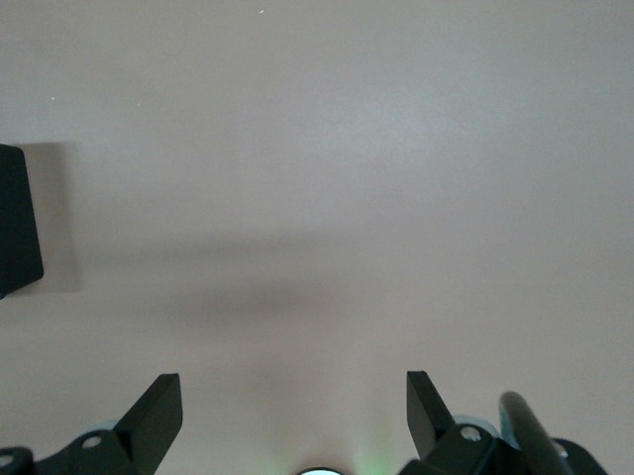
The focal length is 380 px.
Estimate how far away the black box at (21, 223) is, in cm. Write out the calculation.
Real span: about 22.3 cm
Endpoints: (21, 150), (21, 287)
Span in the image = 287 - 150 = 137 px
Depth = focal length * real span / span in the image = 380 * 22.3 / 137 = 61.9 cm
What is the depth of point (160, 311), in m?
0.670
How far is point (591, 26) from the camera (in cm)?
57.2
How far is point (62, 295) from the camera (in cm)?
67.1
